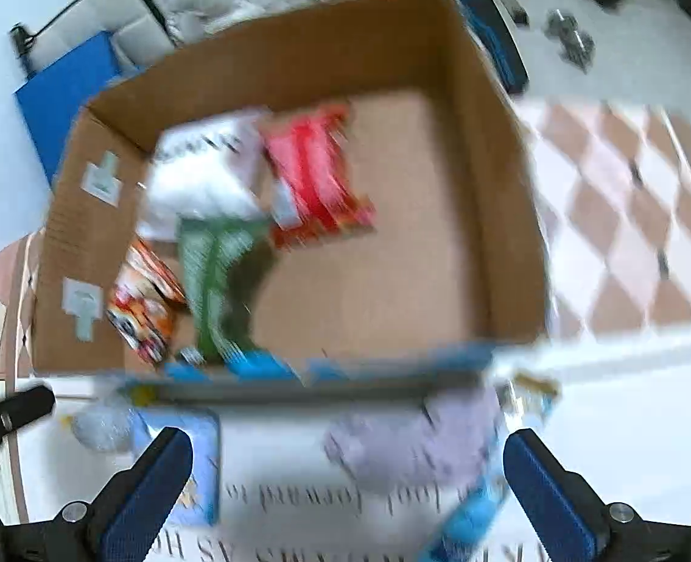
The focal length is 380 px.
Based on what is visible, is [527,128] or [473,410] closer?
[473,410]

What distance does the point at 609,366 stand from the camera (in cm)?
20.9

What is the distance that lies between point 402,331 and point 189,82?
10.32 inches

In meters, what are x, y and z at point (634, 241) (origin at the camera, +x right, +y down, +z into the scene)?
(0.221, -0.037, 0.226)

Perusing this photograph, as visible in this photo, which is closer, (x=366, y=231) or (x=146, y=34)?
(x=366, y=231)

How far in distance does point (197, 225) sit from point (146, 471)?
200 millimetres

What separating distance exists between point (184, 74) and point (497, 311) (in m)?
0.296

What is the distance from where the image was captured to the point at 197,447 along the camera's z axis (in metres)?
0.228

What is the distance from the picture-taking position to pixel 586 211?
9.48 inches

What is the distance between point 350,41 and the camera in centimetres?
24.4

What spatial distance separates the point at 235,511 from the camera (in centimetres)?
23.8

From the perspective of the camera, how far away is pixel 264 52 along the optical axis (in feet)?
0.817

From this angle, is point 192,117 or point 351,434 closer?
point 351,434

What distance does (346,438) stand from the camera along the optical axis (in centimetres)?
23.0

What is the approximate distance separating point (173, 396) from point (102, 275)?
121 mm

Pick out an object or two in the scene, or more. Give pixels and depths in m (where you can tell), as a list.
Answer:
- lilac soft cloth [423, 439]: 0.213 m
- orange-red packet [145, 299]: 0.244 m
- green striped packet [215, 269]: 0.225 m
- blue panel [64, 91]: 0.615 m
- light-blue packet [464, 530]
- blue snack bag [201, 464]

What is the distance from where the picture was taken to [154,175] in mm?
259

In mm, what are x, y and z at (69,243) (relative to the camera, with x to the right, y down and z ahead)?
(-222, -37, 244)
